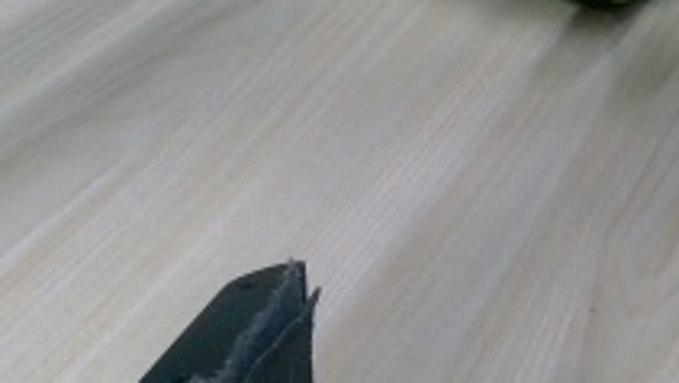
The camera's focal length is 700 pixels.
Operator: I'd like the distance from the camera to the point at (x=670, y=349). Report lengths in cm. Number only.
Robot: 16.5
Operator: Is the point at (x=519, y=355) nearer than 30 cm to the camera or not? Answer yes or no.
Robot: Yes
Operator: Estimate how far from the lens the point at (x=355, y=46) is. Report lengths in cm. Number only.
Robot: 26.5
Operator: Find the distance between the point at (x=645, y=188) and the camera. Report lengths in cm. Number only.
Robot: 20.4
